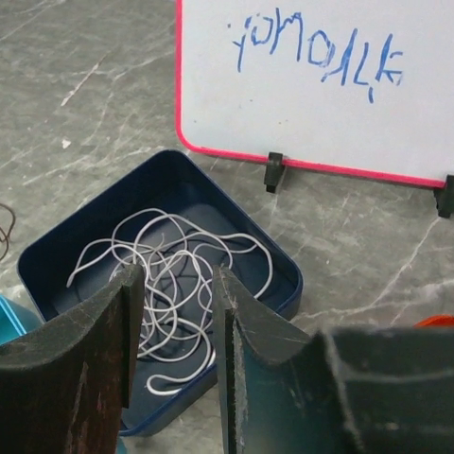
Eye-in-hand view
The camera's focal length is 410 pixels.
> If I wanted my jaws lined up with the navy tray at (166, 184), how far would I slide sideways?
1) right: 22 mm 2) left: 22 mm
2
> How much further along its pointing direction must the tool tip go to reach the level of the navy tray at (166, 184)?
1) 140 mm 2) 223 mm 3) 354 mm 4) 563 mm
2
